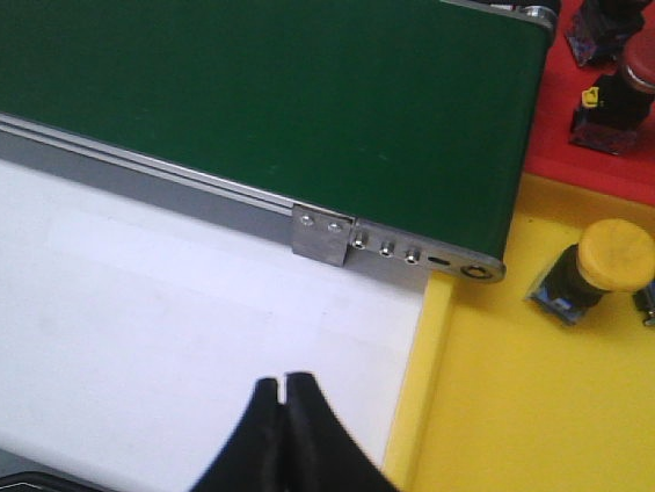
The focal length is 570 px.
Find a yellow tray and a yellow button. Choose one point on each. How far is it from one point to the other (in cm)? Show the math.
Yellow tray: pixel (522, 441), depth ≈ 32.3 cm
Yellow button: pixel (615, 248), depth ≈ 28.3 cm
Difference across the image ≈ 11.1 cm
Depth difference = 32.3 - 28.3 = 4.0 cm
Distance = sqrt(difference across the image^2 + depth difference^2) = sqrt(11.1^2 + 4.0^2) = 11.8 cm
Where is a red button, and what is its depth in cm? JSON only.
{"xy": [640, 46], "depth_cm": 32.2}
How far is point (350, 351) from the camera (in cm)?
34.5
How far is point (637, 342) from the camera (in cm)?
34.2
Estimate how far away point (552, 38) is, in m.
0.338
